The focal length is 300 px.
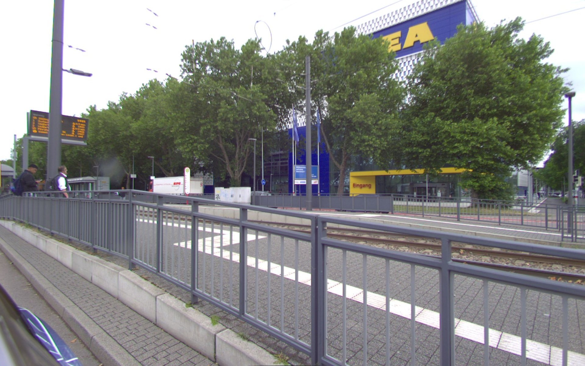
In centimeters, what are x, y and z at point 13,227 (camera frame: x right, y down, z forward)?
(-826, 132, 914)

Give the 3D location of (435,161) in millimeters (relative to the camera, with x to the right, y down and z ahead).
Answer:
(14673, -1996, 30235)

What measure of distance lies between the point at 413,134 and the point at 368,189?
2627 centimetres

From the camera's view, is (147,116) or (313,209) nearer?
(313,209)

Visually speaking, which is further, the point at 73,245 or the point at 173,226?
the point at 173,226

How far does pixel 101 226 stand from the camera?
14.5 feet

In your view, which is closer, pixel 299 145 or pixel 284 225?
pixel 284 225

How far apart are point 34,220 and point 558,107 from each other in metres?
33.1

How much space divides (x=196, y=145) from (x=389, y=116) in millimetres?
21918

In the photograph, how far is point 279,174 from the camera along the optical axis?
70.0 m

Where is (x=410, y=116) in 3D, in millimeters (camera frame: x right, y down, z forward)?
(12765, -6673, 31646)

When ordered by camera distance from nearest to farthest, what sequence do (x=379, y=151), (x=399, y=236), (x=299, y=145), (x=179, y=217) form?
(x=399, y=236)
(x=179, y=217)
(x=379, y=151)
(x=299, y=145)

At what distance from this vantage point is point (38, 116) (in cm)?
995

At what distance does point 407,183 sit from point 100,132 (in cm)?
4856

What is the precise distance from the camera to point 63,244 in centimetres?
560

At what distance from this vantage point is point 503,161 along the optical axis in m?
27.2

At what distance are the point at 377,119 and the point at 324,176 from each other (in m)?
29.8

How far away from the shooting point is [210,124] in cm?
3562

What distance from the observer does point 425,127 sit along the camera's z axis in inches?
1159

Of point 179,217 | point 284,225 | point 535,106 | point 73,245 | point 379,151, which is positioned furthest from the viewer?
point 379,151

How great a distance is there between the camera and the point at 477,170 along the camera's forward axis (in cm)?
2804

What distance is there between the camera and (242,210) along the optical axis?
58.0ft

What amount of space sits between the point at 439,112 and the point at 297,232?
82.8 feet
